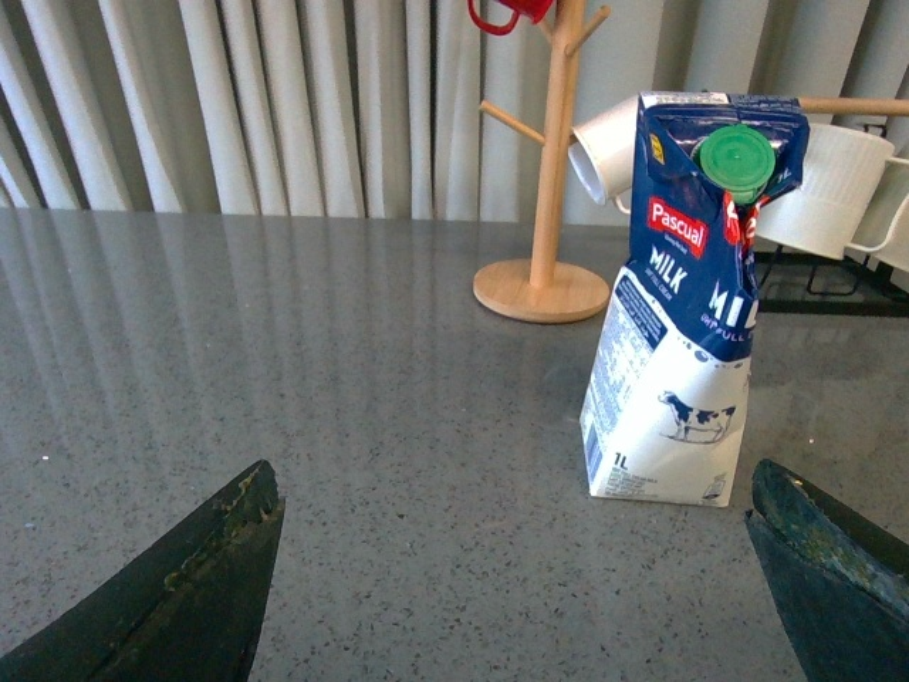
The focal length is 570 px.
Swiping on a touchscreen showing this image from the wooden mug tree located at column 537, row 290 straight over to the green cap located at column 736, row 157, would the swipe go left or right?
right
Which of the green cap located at column 736, row 157 or the wooden mug tree does not have the other one to its left, from the camera's view?
the wooden mug tree
Comparing closeness to the camera, which of these claims is a mistake: the green cap located at column 736, row 157 is nearer or the wooden mug tree is nearer?
the wooden mug tree is nearer
Of the statements the wooden mug tree is nearer or the green cap located at column 736, row 157 is nearer, regarding closeness to the lens, which one is an error?
the wooden mug tree is nearer
